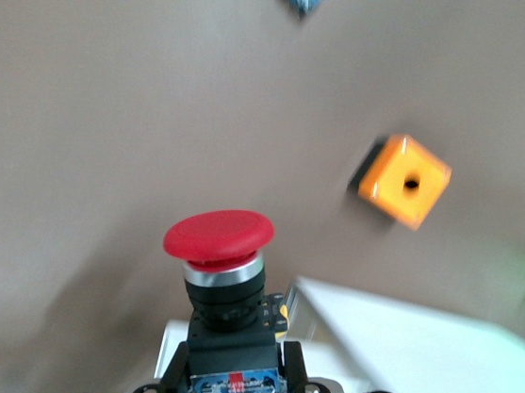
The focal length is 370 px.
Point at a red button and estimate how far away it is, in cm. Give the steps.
Position in the image: (218, 240)
Edge pixels: (164, 246), (273, 235)
Size in the image = √((273 - 164)² + (246 - 235)²) = 110 px
Physical size ≈ 3.9 cm
Depth = focal length × physical size / size in the image = 370 × 3.9 / 110 = 13.1 cm
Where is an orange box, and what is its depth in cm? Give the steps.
Position in the image: (400, 178)
Edge pixels: (368, 155), (437, 201)
Size in the image = √((437 - 368)² + (201 - 155)²) = 83 px
Physical size ≈ 9.9 cm
Depth = focal length × physical size / size in the image = 370 × 9.9 / 83 = 44.1 cm
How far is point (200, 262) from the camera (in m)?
0.130
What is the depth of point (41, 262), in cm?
41.3
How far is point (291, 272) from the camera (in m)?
0.479
